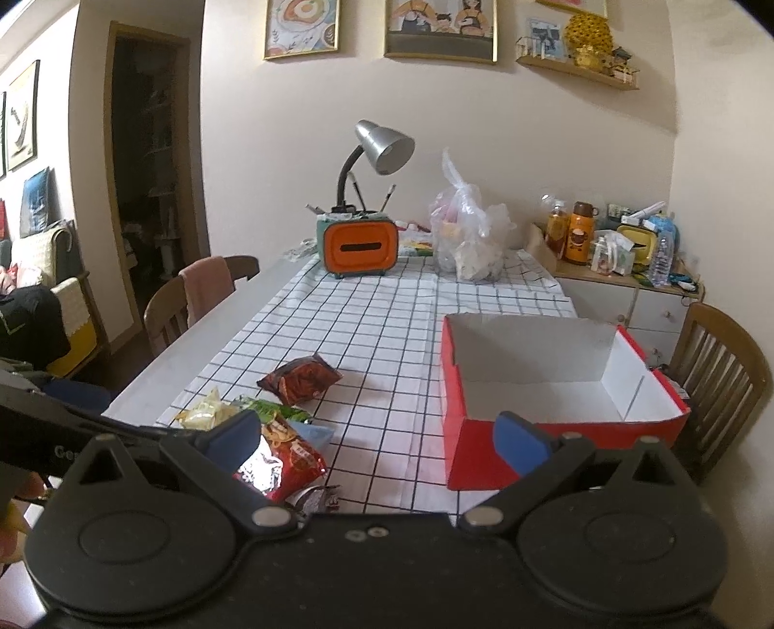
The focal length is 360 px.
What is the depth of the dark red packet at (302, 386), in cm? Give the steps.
True size ≈ 6.0 cm
Endpoints: (289, 362), (310, 400)
Apparent size = √((310 - 289)² + (400 - 362)²) = 43 px
Depth = focal length · true size / apparent size = 360 · 6.0 / 43 = 50.2 cm
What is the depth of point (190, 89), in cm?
205.5
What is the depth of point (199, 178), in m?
2.413
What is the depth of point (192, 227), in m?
2.651
